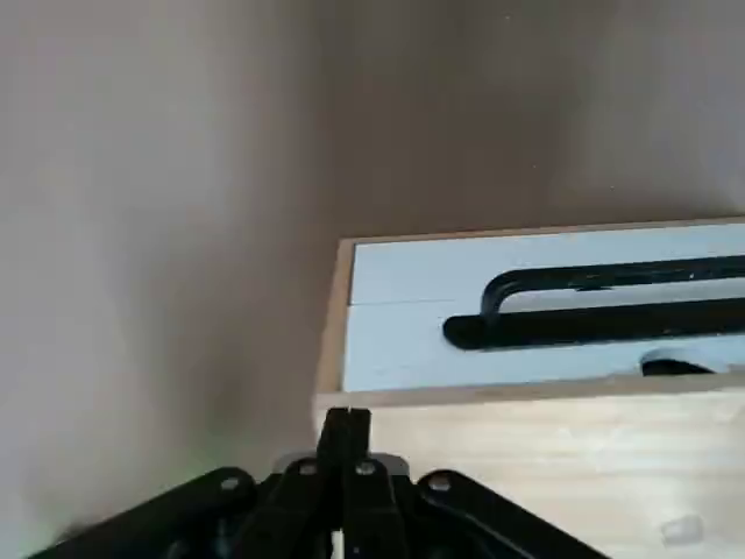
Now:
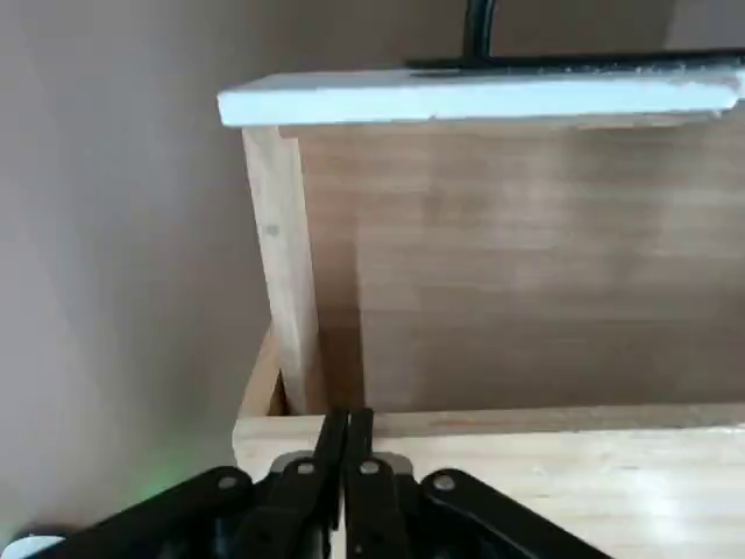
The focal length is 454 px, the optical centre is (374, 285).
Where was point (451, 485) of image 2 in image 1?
on the gripper
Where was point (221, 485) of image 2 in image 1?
on the gripper
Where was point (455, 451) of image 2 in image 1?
[495, 415]
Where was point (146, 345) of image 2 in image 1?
[192, 351]
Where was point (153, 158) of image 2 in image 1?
[208, 183]
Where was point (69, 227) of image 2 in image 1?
[129, 245]
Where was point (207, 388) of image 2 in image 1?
[247, 391]
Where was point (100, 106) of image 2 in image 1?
[165, 139]
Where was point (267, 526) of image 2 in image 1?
on the gripper
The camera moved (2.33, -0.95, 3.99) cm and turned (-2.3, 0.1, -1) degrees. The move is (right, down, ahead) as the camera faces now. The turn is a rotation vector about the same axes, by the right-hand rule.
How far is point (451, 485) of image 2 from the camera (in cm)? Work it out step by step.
Same point in image 1: it moves with the camera, so can't triangulate
Depth by eye ≈ 10.2 cm
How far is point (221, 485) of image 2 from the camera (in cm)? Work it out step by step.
Same point in image 1: it moves with the camera, so can't triangulate
Depth by eye ≈ 10.2 cm
